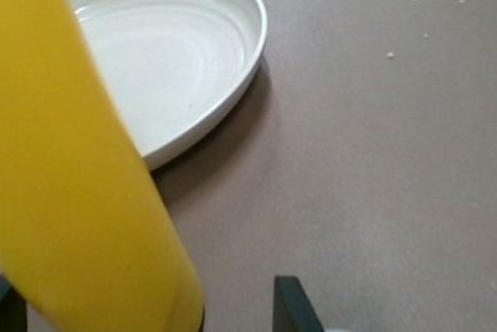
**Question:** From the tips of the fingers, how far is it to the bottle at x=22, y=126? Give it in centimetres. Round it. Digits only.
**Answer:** 10

